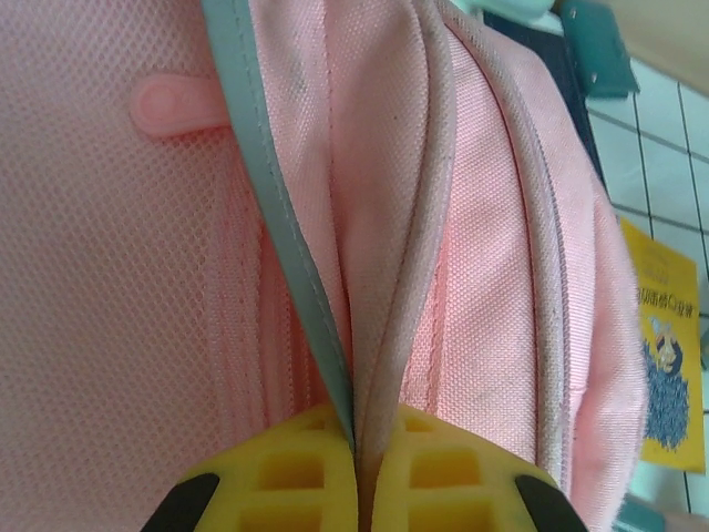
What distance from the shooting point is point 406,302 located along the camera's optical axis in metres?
0.077

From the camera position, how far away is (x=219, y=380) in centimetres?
9.5

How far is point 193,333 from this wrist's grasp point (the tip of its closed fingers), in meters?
0.041

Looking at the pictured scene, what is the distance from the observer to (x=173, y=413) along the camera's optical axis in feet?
0.314

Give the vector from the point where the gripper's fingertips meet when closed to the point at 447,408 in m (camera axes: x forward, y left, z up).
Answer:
(0.002, -0.019, 0.004)

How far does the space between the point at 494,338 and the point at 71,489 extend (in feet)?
0.325

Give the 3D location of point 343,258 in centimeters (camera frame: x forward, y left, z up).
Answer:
(8.8, 0.2, 0.2)

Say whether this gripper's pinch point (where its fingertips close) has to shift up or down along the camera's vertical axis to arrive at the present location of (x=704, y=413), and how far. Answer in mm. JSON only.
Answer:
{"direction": "down", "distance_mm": 110}

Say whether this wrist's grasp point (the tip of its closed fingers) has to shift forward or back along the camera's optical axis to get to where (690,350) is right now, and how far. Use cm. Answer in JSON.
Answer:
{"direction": "forward", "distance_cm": 33.1}

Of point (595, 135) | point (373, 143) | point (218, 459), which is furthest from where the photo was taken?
point (595, 135)

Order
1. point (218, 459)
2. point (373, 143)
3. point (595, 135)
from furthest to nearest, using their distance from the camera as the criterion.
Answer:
point (595, 135)
point (373, 143)
point (218, 459)

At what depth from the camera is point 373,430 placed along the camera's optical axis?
7.6 cm

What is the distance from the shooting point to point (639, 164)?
1.556ft

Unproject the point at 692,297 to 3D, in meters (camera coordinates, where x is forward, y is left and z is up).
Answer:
(0.445, -0.350, -0.030)

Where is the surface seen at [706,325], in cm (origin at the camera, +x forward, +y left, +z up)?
(47.0, -38.3, -6.1)

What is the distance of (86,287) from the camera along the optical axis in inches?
3.71

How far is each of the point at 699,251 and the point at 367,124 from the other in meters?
0.566

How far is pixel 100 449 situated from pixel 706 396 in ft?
1.805

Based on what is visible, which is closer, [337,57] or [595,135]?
[337,57]

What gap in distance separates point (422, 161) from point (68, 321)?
8.2 cm

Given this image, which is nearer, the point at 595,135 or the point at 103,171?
the point at 103,171

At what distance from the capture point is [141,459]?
96 mm

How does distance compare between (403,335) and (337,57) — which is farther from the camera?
(337,57)

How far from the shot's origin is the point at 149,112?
0.306ft

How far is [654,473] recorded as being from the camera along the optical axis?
386 millimetres

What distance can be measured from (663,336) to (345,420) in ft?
1.453
